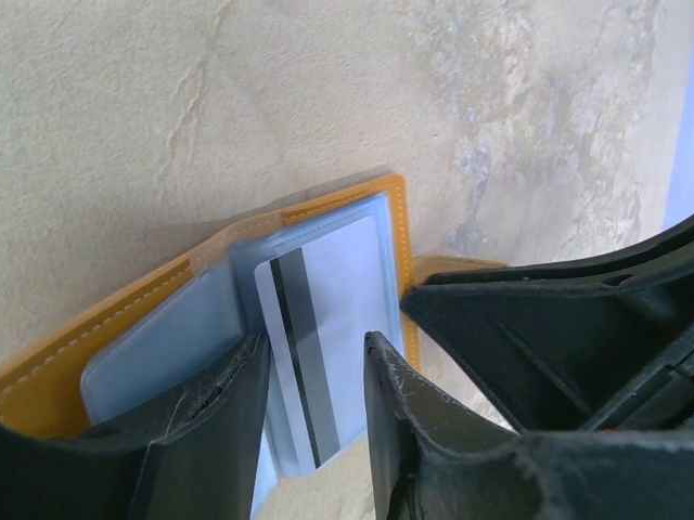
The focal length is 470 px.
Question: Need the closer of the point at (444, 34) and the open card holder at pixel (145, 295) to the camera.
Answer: The open card holder at pixel (145, 295) is the nearer one.

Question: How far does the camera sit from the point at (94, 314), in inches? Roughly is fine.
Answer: Roughly 5 inches.

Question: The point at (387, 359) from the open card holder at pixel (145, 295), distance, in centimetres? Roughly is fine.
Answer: Around 7 centimetres.

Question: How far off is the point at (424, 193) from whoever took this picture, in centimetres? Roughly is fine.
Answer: 21 centimetres, roughly.

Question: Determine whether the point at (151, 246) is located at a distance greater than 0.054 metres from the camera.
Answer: Yes

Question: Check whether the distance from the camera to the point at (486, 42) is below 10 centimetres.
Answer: No

